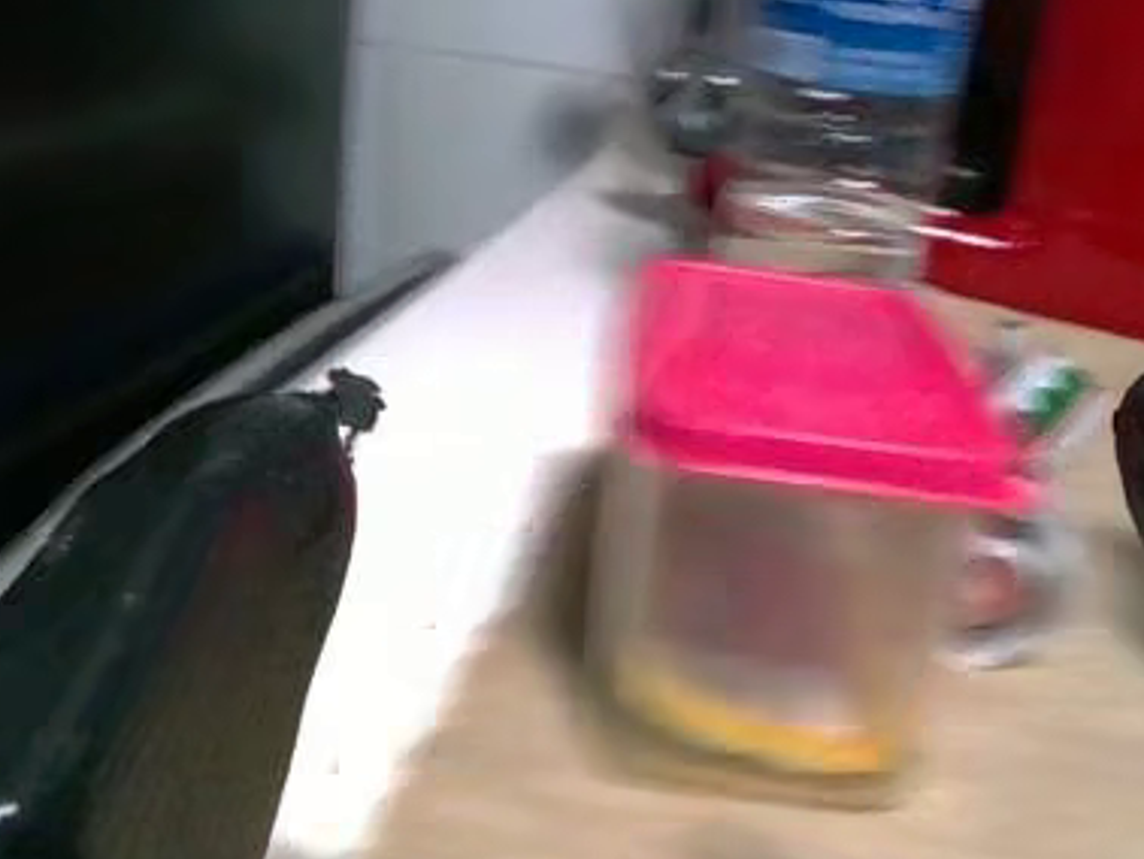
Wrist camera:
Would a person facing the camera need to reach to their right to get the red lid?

no

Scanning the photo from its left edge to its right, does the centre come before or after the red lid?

before

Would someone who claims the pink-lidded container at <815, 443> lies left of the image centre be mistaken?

yes

